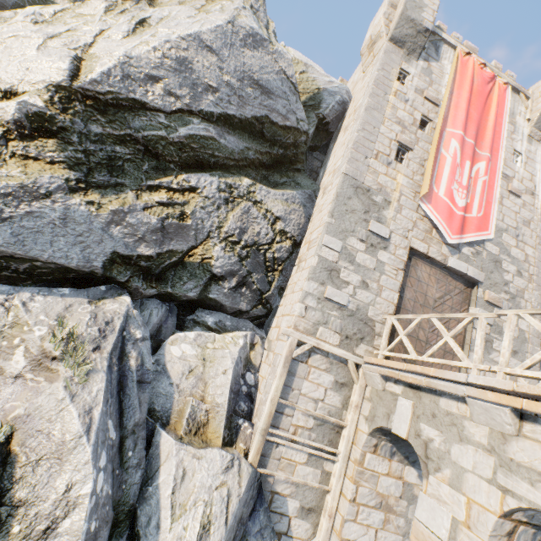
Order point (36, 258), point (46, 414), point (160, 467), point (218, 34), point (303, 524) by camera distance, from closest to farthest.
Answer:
point (46, 414), point (160, 467), point (36, 258), point (303, 524), point (218, 34)

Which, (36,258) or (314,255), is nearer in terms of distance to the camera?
(36,258)

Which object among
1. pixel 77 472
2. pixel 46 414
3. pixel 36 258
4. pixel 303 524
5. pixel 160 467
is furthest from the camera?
pixel 303 524

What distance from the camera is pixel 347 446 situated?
22.6 ft

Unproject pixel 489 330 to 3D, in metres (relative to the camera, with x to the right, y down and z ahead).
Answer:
(7.44, 2.05, 9.17)

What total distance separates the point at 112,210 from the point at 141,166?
165 centimetres

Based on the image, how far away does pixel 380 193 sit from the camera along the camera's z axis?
904cm

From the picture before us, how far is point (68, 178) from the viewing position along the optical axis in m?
6.17

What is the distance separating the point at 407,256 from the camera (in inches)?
348

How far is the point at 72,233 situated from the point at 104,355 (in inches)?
111

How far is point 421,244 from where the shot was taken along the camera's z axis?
29.9 feet

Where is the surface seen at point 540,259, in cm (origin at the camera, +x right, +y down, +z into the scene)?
(1048, -44, 1049)

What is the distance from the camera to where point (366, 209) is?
8750 mm

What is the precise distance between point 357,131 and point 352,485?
1029 centimetres

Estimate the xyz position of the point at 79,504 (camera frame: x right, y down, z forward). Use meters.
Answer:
(-2.72, 3.32, 3.84)

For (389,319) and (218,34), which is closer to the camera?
(389,319)

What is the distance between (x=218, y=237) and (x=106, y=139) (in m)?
3.69

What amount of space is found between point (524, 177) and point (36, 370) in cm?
1707

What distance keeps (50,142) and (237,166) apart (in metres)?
5.02

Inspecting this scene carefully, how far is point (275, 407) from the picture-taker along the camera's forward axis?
21.7 feet

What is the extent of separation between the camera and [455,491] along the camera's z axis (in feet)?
14.4

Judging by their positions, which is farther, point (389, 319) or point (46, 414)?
point (389, 319)

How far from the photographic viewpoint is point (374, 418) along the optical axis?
664cm
